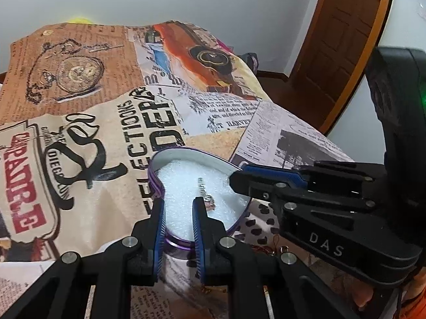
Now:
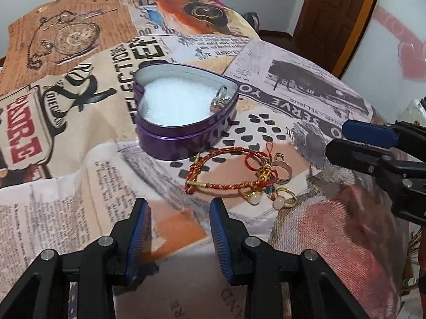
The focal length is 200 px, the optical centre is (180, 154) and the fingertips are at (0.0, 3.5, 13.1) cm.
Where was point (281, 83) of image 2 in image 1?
[288, 160]
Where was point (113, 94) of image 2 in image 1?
[124, 175]
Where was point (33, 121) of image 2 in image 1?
[35, 184]
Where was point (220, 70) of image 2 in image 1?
[232, 148]
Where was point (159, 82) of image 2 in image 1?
[175, 170]
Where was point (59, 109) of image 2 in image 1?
[62, 172]
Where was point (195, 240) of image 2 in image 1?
out of view
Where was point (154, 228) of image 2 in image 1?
out of view
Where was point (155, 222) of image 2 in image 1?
[176, 318]
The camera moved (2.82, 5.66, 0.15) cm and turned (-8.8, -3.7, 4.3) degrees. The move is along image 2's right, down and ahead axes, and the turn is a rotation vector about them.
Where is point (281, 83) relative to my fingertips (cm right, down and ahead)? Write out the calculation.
Match in image 1: (288, 160)
Lens distortion: too large to triangulate
Depth by eye ≈ 23.5 cm
Right of the camera ≈ 13.7 cm
Down from the camera ≈ -9.6 cm
Offset = (right, down, depth) − fingertips = (13.7, -9.6, 23.5) − (0.0, 3.5, 13.1) = (13.7, -13.1, 10.4) cm
Is that point where the fingertips would close? no
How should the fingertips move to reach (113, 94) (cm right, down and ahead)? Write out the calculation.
Match in image 1: (124, 175)
Lens distortion: too large to triangulate
Depth by eye ≈ 19.9 cm
Right of the camera ≈ -7.2 cm
Down from the camera ≈ -6.4 cm
Offset = (right, down, depth) − fingertips = (-7.2, -6.4, 19.9) − (0.0, 3.5, 13.1) = (-7.2, -9.9, 6.8) cm
Is that point where the fingertips would close? no
